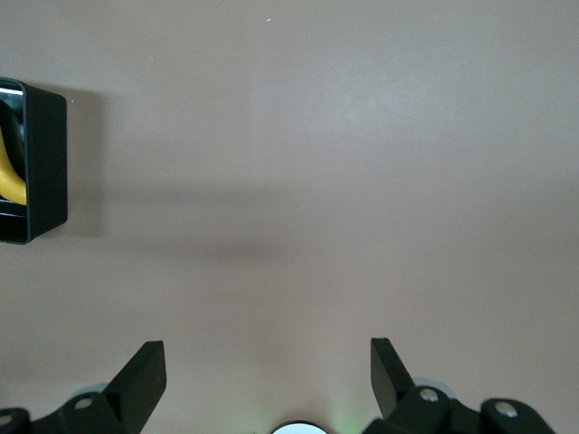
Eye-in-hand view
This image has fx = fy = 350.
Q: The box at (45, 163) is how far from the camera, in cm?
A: Around 54.2 cm
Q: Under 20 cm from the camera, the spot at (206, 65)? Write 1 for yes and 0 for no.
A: 0
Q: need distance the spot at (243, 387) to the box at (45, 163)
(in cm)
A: Around 53.2 cm
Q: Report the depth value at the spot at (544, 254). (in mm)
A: Around 604 mm
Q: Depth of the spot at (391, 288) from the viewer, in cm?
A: Around 63.0 cm
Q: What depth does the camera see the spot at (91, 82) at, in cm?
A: Around 57.4 cm
